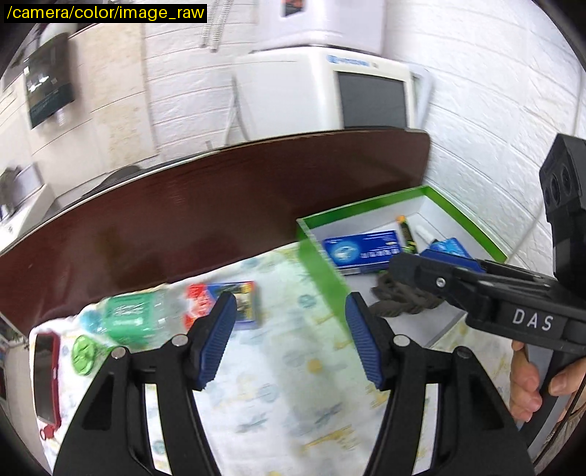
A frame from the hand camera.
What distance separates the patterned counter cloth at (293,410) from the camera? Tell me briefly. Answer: Roughly 0.178 m from the viewpoint.
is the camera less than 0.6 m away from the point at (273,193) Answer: yes
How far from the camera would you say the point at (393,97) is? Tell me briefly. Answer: 0.296 m or so.
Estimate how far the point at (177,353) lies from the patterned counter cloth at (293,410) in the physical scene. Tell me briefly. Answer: Looks like 0.179 m.
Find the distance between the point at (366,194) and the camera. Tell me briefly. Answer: Around 0.329 m.
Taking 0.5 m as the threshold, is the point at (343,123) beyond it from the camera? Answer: no
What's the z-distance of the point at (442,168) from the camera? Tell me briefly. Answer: Somewhere near 0.352 m.
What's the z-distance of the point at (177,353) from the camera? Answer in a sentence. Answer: The depth is 0.064 m.
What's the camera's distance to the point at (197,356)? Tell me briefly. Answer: Close to 0.066 m.
